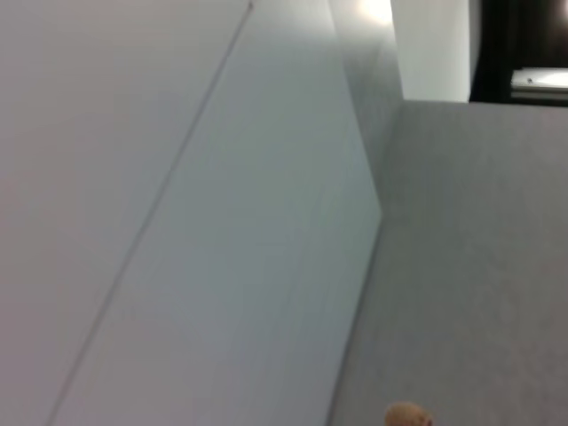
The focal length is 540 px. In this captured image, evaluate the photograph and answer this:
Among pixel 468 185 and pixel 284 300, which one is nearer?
pixel 284 300

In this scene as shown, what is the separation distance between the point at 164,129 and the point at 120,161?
2.35 inches

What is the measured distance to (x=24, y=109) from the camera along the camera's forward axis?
33.9cm

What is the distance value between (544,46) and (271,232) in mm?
2494

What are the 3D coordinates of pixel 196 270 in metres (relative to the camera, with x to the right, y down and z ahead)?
(-0.081, 0.054, 0.536)

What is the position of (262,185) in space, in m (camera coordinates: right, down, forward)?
(-0.019, -0.035, 0.640)

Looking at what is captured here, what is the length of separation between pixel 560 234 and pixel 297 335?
590 mm

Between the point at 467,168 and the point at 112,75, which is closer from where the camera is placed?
the point at 112,75

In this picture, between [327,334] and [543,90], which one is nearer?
[327,334]

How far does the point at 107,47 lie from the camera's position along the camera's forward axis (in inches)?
15.61

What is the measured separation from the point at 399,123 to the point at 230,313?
782mm

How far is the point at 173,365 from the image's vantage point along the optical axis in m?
0.518

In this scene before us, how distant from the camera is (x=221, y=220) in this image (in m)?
0.567

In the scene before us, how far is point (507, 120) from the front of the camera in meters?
1.200

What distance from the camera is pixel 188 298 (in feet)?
1.733

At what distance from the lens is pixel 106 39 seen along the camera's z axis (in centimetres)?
39.5

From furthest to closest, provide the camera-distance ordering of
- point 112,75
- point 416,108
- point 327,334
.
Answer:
point 416,108, point 327,334, point 112,75

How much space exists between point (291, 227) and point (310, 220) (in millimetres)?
62

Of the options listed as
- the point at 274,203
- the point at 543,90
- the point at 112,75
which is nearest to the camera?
the point at 112,75

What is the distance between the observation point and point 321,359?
0.890 m

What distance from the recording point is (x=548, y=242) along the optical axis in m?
1.042

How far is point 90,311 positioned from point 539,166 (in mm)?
1005

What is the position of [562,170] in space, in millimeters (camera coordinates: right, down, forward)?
(580, -91, 1116)
